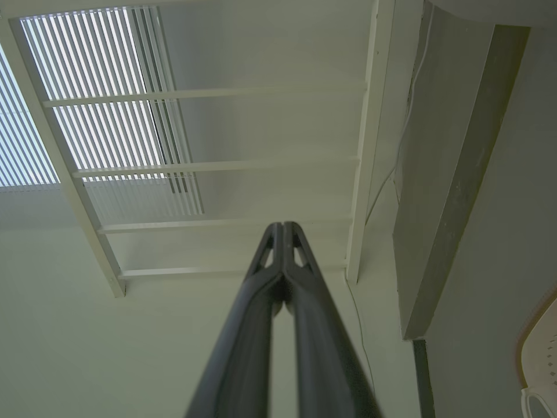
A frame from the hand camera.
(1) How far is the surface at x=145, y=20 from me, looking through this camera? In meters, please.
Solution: 0.692 m
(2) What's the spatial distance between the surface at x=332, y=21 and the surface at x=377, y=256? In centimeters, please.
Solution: 78.1 cm
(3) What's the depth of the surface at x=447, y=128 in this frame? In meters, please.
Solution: 0.667 m
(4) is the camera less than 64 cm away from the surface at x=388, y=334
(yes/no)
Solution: no
